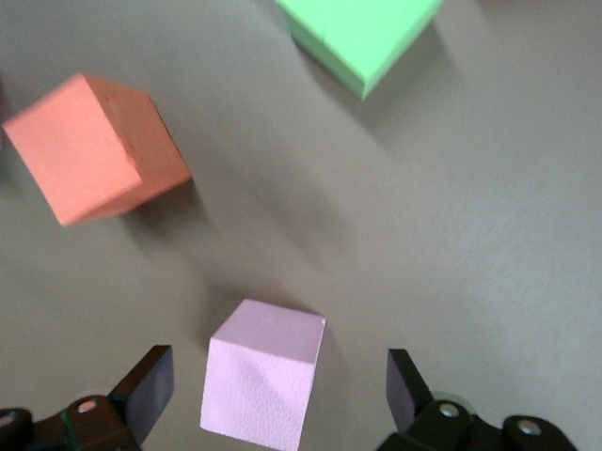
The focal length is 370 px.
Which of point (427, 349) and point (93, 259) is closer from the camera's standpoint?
point (427, 349)

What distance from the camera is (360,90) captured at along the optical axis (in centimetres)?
19.9

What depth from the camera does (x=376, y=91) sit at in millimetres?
222

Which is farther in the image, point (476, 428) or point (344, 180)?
point (344, 180)

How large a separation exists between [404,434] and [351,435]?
21.3 cm

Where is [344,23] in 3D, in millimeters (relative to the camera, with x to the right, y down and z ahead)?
(18, -93, 163)

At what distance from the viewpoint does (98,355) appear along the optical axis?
0.289 meters

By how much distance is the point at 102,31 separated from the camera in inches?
9.36

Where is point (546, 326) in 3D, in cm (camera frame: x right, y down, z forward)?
(15.8, 6.4, 23.6)

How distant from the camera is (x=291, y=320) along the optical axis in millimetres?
240

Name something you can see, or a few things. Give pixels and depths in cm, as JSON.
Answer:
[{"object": "pale pink block", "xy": [262, 373], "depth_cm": 20.0}]

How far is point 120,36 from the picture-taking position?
0.237m

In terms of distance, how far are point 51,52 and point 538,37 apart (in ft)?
1.007

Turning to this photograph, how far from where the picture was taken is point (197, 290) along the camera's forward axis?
0.266m

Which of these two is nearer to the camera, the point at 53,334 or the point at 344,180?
the point at 344,180

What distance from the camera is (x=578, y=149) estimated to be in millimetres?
213

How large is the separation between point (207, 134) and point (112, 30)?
0.091 metres

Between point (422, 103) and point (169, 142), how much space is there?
163mm
